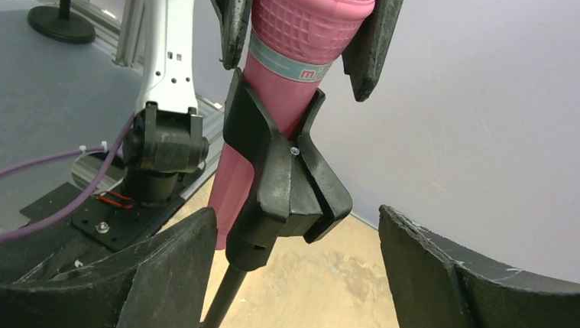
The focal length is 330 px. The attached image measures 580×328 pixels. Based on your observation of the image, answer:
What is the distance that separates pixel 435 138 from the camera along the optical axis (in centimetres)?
61.1

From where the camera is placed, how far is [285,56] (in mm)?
126

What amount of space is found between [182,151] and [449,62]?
45.0cm

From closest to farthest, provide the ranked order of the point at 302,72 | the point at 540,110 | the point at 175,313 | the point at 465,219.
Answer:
the point at 175,313
the point at 302,72
the point at 540,110
the point at 465,219

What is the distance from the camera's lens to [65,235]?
1.249 feet

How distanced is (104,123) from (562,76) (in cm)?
73.3

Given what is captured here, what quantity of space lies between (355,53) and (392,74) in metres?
0.49

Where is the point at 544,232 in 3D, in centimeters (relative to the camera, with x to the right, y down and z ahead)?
(50.1, 13.4, 62.8)

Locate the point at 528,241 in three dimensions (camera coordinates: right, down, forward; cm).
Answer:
(48.3, 15.6, 64.7)

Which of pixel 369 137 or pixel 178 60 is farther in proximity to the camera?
pixel 369 137

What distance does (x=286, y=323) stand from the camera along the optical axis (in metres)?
0.43

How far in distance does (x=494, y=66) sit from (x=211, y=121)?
517 millimetres

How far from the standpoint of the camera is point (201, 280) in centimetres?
12.8

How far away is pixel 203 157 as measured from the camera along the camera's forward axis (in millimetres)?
422

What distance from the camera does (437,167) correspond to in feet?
2.08

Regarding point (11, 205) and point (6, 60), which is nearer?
point (11, 205)

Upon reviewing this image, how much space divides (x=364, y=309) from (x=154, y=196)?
1.148 ft

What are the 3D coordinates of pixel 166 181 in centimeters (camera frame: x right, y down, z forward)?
(-16.1, 2.3, 43.5)

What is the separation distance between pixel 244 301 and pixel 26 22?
67.5cm

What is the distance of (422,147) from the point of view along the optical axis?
627 millimetres

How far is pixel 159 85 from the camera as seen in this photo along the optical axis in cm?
38.0

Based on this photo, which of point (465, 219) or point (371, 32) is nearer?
point (371, 32)

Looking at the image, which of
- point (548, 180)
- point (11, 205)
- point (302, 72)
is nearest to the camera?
point (302, 72)
